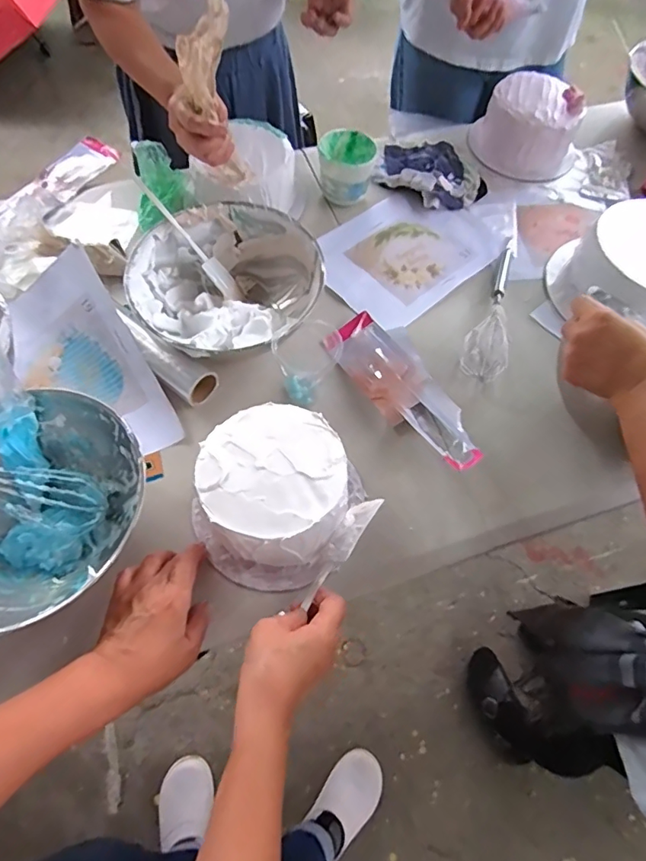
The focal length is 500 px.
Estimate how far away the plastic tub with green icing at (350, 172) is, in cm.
81.1
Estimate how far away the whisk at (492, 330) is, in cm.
71.2
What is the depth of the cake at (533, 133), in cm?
89.3
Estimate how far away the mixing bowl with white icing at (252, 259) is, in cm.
66.5
